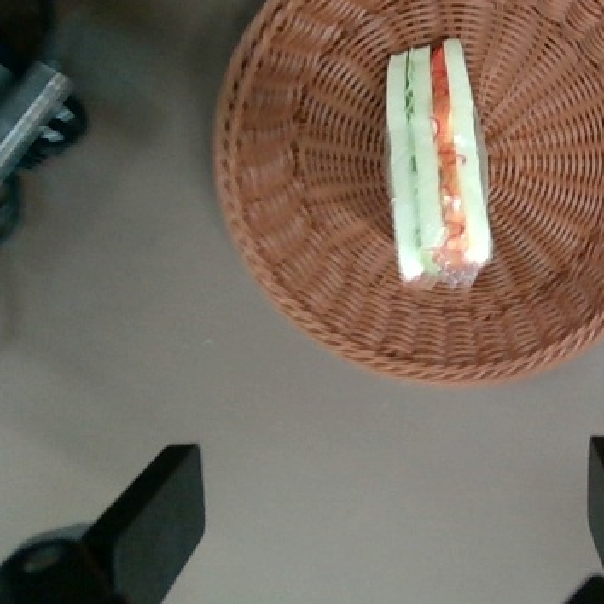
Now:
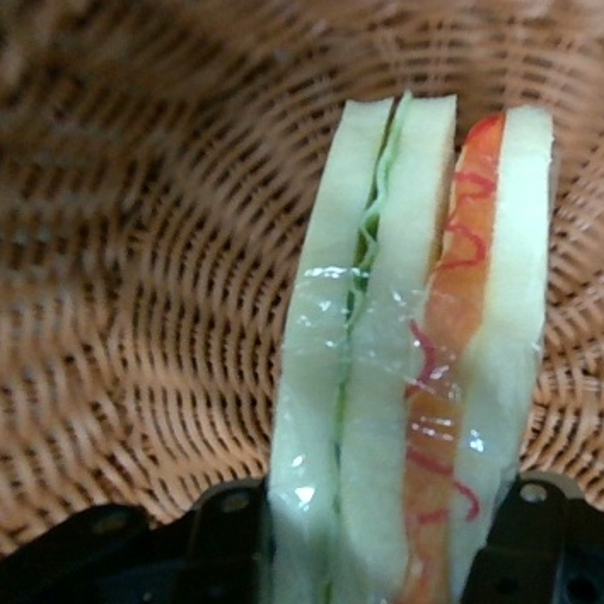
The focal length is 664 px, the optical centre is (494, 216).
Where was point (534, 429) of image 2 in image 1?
[496, 172]
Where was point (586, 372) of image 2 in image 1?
[514, 140]
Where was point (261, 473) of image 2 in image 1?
on the gripper
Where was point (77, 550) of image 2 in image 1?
on the gripper
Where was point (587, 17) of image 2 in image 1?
out of view
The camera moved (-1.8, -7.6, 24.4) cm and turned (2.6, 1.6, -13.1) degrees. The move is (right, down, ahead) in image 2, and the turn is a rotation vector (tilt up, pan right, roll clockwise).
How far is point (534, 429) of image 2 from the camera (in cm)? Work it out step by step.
Match in image 1: (496, 172)
Lens distortion: small
Without the rotation = (496, 172) rotated by (-2.6, -1.6, 13.1) degrees = (484, 201)
Parallax in y = 201 − 429 = -228 px
Pixels from centre = 201 − 216 = -15 px
Depth = (focal length × move down − pixels from centre × move ahead) / parallax = (664 × (-7.6) − (-15) × 24.4) / (-228) = (-5046.4 − (-366)) / (-228) = -4680.4 / (-228) = 20.5 cm
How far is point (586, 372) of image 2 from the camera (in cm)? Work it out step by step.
Match in image 1: (514, 140)
Lens distortion: small
Without the rotation = (514, 140) rotated by (-2.6, -1.6, 13.1) degrees = (509, 175)
Parallax in y = 175 − 372 = -197 px
Pixels from centre = 175 − 216 = -41 px
Depth = (focal length × move down − pixels from centre × move ahead) / parallax = (664 × (-7.6) − (-41) × 24.4) / (-197) = (-5046.4 − (-1000.4)) / (-197) = -4046 / (-197) = 20.5 cm
